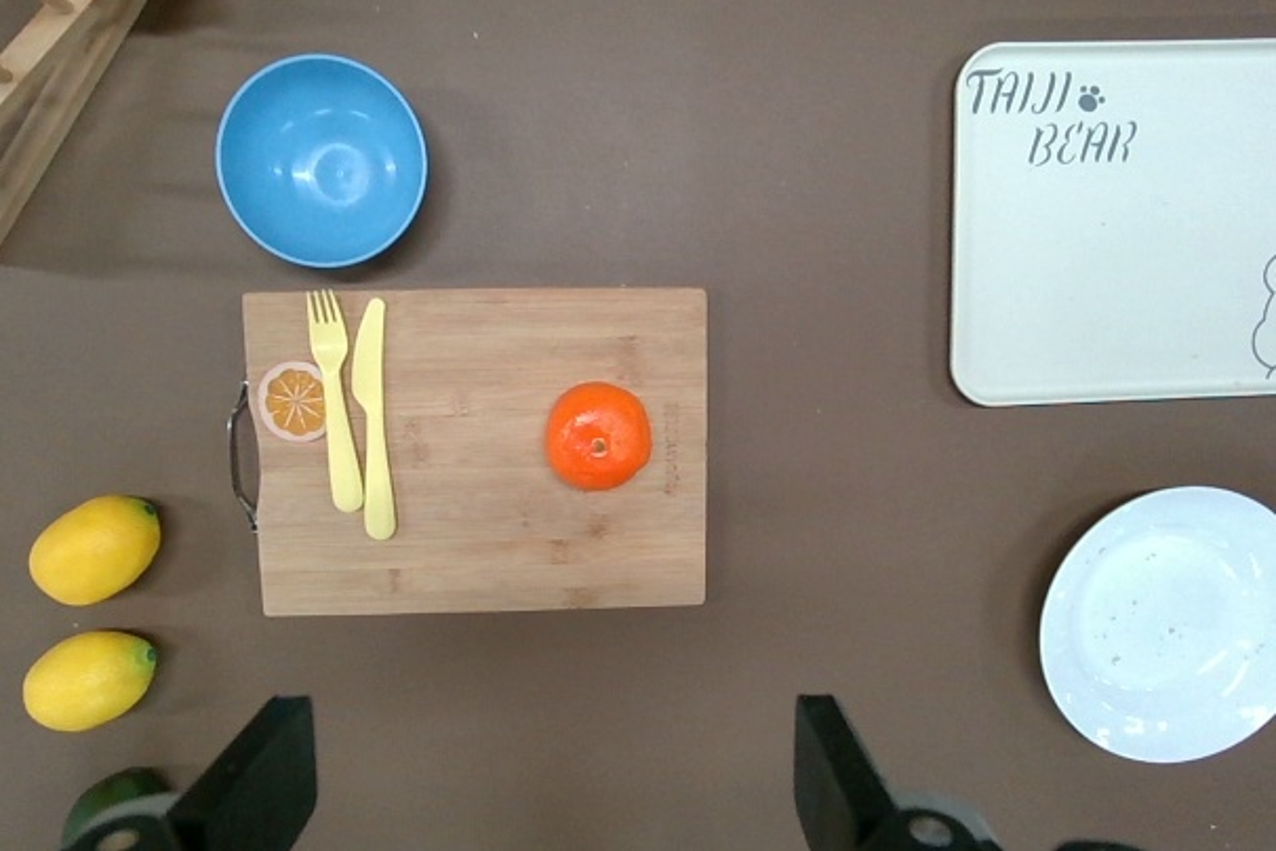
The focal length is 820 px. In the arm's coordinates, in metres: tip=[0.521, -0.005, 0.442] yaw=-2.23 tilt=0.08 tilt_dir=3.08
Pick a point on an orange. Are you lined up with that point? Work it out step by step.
Orange: at (599, 439)
Going straight down, the gripper lands at: (568, 410)
Error right in the picture ≈ 0.020 m
Error up in the picture ≈ -0.017 m
Picture right, in the arm's axes = (cos(yaw), sin(yaw)) = (cos(-2.23), sin(-2.23)) = (-0.612, -0.790)
Picture up, in the arm's axes = (-sin(yaw), cos(yaw)) = (0.790, -0.612)
Move = error right * picture right + error up * picture up = 0.020 * (-0.612, -0.790) + (-0.017) * (0.790, -0.612) = (-0.026, -0.005) m
Goal = tip + move = (0.521, -0.005) + (-0.026, -0.005) = (0.495, -0.010) m
Length of the move = sqrt((-0.026)^2 + (-0.005)^2) = 0.026 m
Lined up (within 0.02 m)? 0.026 >= 0.02, so no
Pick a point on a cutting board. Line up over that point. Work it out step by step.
Cutting board: at (497, 533)
Going straight down, the gripper lands at: (568, 410)
Error right in the picture ≈ -0.054 m
Error up in the picture ≈ -0.098 m
Picture right, in the arm's axes = (cos(yaw), sin(yaw)) = (cos(-2.23), sin(-2.23)) = (-0.612, -0.790)
Picture up, in the arm's axes = (-sin(yaw), cos(yaw)) = (0.790, -0.612)
Move = error right * picture right + error up * picture up = -0.054 * (-0.612, -0.790) + (-0.098) * (0.790, -0.612) = (-0.044, 0.103) m
Goal = tip + move = (0.521, -0.005) + (-0.044, 0.103) = (0.477, 0.098) m
Length of the move = sqrt((-0.044)^2 + 0.103^2) = 0.112 m
Lined up already (within 0.02 m)? 0.112 >= 0.02, so no
